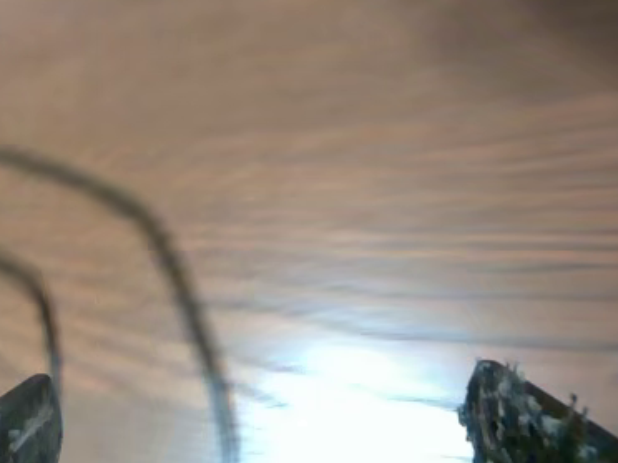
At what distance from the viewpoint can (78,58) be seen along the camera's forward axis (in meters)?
0.257

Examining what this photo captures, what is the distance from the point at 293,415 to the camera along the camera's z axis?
238mm

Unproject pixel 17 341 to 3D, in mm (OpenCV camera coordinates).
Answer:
(-165, 62, 289)

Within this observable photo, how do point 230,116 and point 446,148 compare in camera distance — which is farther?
point 230,116

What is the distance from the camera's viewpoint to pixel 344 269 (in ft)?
0.736

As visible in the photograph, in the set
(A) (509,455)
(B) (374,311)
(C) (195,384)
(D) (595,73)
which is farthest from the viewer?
(C) (195,384)

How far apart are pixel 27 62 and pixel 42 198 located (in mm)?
72

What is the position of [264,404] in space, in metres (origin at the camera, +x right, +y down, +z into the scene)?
(-0.020, 0.078, 0.242)

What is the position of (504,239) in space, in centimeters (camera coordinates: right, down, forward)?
(7.0, 0.3, 20.4)

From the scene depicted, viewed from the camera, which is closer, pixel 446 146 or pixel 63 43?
pixel 446 146

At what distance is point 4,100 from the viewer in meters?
0.276

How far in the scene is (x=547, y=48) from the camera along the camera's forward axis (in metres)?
0.194

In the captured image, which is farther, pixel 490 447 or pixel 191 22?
pixel 191 22

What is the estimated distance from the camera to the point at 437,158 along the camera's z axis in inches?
8.22

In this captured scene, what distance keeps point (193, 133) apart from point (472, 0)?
124 millimetres

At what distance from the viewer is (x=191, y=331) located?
251 mm

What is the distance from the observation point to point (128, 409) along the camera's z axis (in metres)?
0.267

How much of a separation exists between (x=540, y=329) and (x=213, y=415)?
146 mm

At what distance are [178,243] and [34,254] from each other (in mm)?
93

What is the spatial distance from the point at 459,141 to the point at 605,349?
8.8 centimetres

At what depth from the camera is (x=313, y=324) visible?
0.758 feet

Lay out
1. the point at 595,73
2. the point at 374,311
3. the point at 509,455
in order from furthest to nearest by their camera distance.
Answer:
the point at 374,311, the point at 595,73, the point at 509,455

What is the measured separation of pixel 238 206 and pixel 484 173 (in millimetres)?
101
